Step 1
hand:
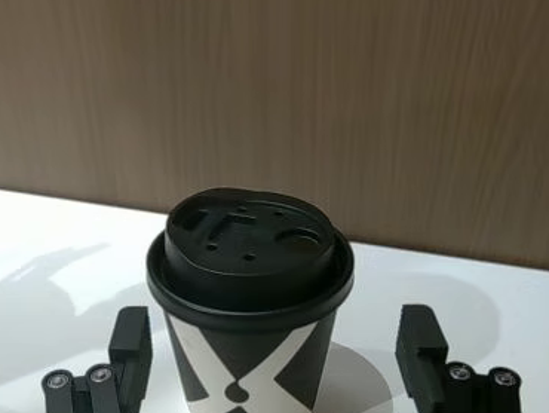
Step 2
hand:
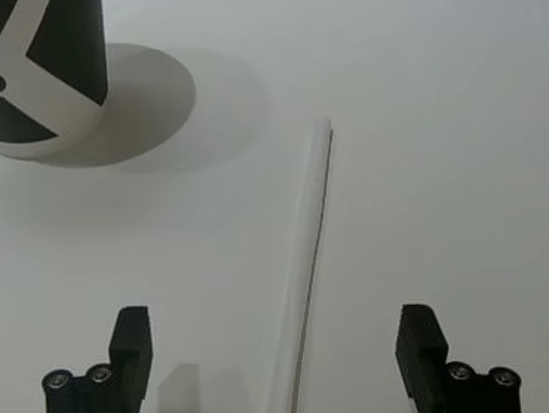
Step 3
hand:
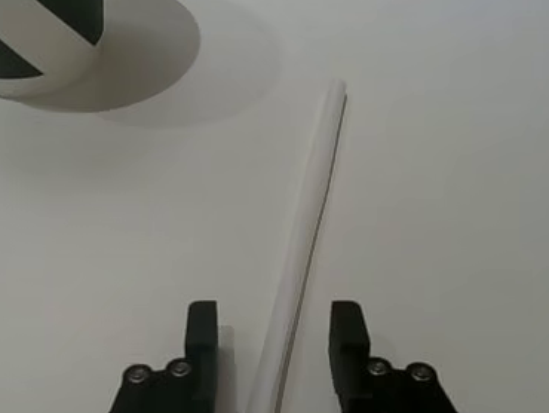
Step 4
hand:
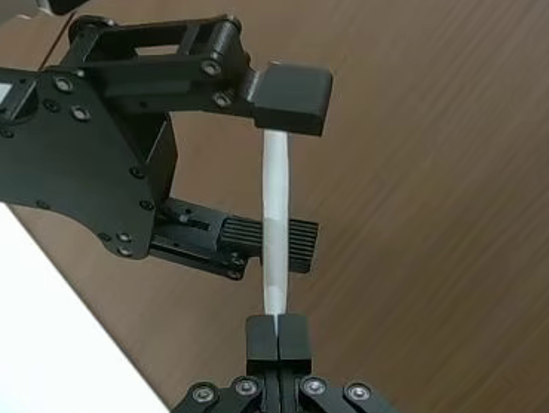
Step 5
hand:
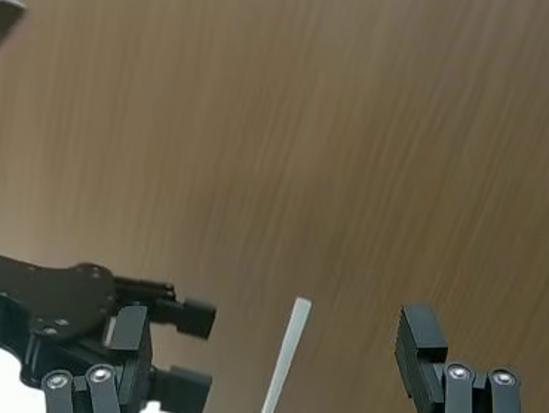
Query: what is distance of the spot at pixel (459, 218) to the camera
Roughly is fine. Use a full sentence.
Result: In camera coordinates, the spot at pixel (459, 218) has a depth of 399 mm.
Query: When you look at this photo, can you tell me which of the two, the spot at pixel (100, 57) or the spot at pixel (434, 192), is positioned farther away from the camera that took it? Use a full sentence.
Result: Checking the spot at pixel (100, 57) against the spot at pixel (434, 192), the farther from the camera turns out to be the spot at pixel (100, 57).
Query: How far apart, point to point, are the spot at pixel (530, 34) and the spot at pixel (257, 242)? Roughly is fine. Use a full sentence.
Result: The spot at pixel (530, 34) and the spot at pixel (257, 242) are 238 mm apart.
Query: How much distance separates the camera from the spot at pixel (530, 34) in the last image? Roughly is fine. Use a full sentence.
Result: Measured from the camera, the spot at pixel (530, 34) in the last image is 371 mm away.
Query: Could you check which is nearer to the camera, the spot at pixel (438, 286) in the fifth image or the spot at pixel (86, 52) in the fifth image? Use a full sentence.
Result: From the camera's viewpoint, the closer of the spot at pixel (438, 286) in the fifth image and the spot at pixel (86, 52) in the fifth image is the spot at pixel (438, 286) in the fifth image.
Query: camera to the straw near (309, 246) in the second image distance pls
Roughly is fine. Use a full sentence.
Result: The estimated depth of the straw near (309, 246) in the second image from the camera is 229 mm.
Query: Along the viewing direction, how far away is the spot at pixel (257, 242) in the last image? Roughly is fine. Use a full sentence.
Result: From the lens, the spot at pixel (257, 242) in the last image is about 471 mm away.
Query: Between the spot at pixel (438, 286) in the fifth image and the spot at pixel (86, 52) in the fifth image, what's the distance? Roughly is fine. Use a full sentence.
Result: The spot at pixel (438, 286) in the fifth image and the spot at pixel (86, 52) in the fifth image are 370 mm apart.
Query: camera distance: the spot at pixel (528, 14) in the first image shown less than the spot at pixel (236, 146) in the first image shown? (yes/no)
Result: yes
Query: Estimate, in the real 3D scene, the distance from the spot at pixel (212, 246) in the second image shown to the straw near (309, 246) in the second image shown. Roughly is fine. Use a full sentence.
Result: The estimated distance from the straw near (309, 246) in the second image shown to the spot at pixel (212, 246) in the second image shown is 38 mm.
